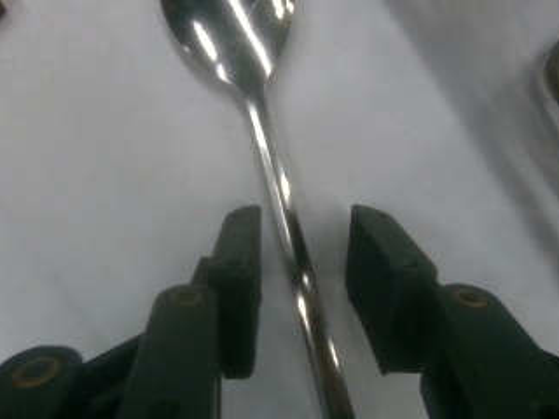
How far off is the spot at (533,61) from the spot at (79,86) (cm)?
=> 13.4 cm.
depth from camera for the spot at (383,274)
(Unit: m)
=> 0.074 m.
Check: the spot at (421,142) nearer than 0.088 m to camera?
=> No.
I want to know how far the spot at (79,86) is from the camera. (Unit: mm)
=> 110 mm.
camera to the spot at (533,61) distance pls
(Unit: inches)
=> 4.5 in.
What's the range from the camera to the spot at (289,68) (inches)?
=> 4.4 in.
